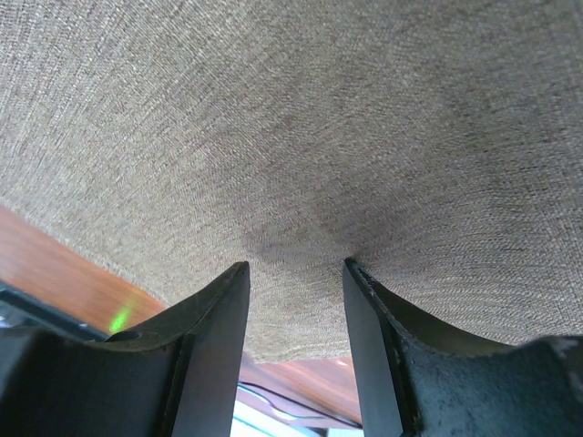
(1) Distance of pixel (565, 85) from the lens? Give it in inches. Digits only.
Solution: 3.1
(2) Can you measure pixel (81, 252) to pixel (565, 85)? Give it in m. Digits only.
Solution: 0.235
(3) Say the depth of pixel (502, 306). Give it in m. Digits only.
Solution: 0.145
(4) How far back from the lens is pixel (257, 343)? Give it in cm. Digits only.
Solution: 24.8
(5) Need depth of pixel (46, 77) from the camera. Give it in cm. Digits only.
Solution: 11.4
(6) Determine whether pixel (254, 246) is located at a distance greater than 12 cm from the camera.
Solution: Yes
